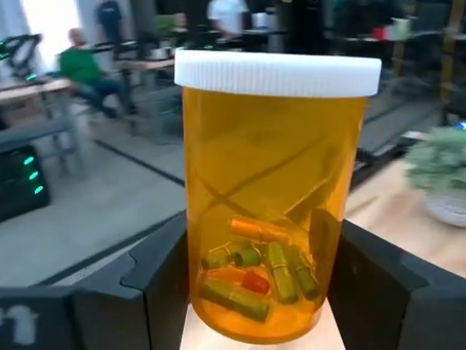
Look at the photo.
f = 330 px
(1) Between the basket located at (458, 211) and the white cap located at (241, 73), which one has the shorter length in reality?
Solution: the white cap
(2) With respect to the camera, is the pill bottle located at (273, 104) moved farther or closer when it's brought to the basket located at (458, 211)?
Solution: farther
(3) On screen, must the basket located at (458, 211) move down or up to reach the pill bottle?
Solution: up
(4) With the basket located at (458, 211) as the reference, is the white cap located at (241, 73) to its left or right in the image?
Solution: left
